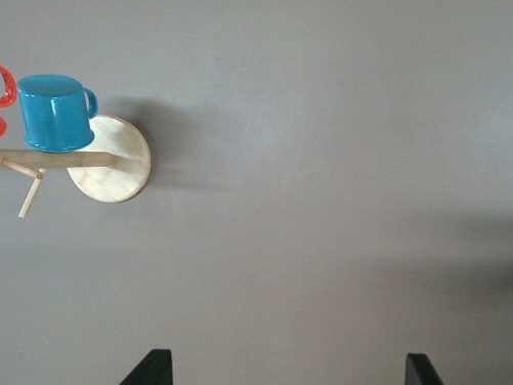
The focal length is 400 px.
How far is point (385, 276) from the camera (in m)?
0.611
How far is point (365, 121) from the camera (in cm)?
57.5
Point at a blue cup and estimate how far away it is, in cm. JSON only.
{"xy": [55, 109], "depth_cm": 44.0}
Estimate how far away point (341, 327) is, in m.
0.629
